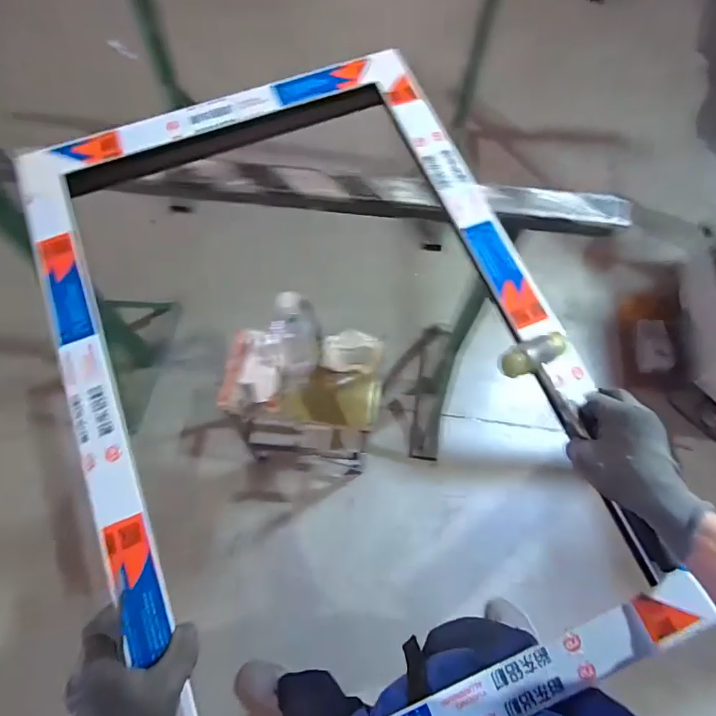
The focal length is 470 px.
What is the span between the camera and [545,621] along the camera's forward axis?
136.6cm

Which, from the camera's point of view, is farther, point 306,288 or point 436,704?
point 306,288

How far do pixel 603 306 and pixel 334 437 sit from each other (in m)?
1.140

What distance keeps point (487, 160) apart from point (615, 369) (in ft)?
3.474

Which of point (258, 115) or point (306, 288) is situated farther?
point (306, 288)

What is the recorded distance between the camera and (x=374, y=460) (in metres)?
1.551

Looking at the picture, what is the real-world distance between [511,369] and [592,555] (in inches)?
46.51

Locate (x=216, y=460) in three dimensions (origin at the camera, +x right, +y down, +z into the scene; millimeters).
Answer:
(-441, 329, 1476)

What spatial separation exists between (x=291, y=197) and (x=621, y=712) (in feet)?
2.699

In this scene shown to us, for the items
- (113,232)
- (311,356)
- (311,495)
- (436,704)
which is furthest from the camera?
(311,495)

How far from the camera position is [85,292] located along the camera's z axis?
0.593 meters

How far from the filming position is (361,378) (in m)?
1.098

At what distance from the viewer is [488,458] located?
60.59 inches

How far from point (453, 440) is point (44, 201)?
1270mm

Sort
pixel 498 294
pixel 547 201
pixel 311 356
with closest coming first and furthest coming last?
pixel 498 294 → pixel 547 201 → pixel 311 356

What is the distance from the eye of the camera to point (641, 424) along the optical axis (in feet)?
1.479

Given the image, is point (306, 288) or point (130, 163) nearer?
point (130, 163)

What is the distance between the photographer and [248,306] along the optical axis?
61.43 inches

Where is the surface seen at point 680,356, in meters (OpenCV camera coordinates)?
(1.204, 0.002, 1.744)

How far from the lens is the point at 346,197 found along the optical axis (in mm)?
843

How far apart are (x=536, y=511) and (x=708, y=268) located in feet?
3.354

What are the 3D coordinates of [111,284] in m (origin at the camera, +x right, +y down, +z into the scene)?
(-0.706, -0.204, 1.398)

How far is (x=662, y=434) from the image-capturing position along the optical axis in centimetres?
45.4
